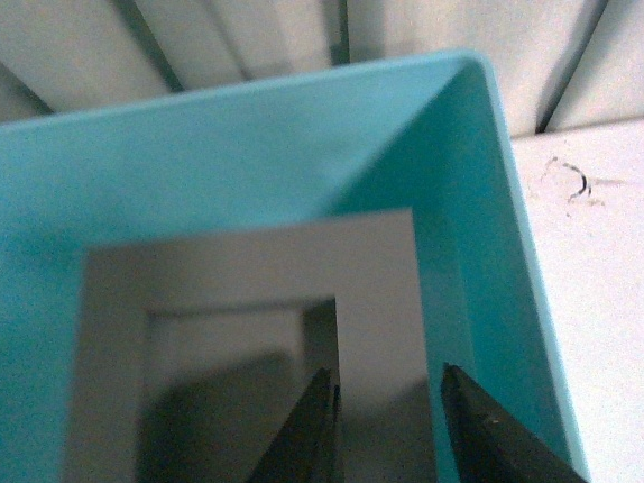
the box at x=196, y=146 distance from lens:
21 centimeters
up/down move to align with the box at x=196, y=146 (tool frame):
up by 2 centimeters
the box at x=196, y=146 offset left or right:
left by 7 centimeters
